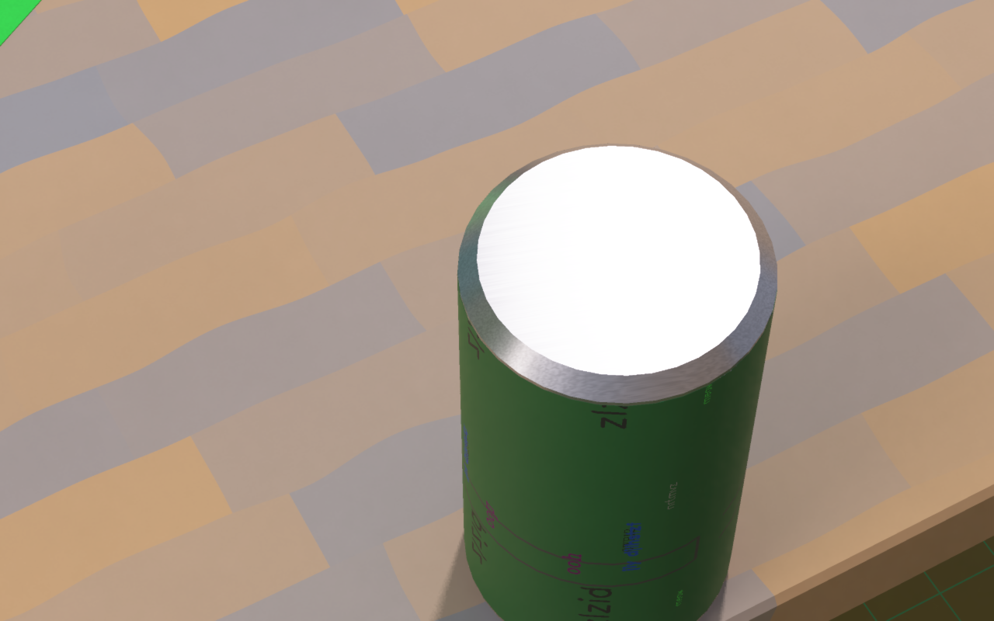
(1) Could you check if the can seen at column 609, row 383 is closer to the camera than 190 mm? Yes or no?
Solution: No
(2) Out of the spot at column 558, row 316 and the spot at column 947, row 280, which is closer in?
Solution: The spot at column 558, row 316 is in front.
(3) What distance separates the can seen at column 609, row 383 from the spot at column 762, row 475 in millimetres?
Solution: approx 138 mm
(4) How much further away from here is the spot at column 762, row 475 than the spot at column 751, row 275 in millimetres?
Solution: Just about 115 mm.
